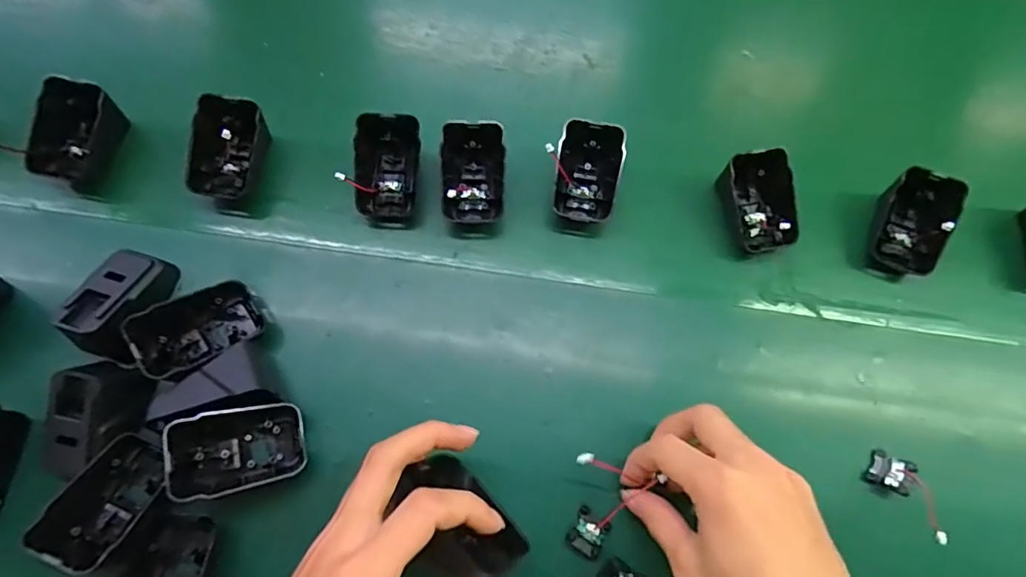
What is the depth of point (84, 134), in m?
0.368
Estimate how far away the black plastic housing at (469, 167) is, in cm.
38.0
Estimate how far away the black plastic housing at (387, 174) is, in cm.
38.4
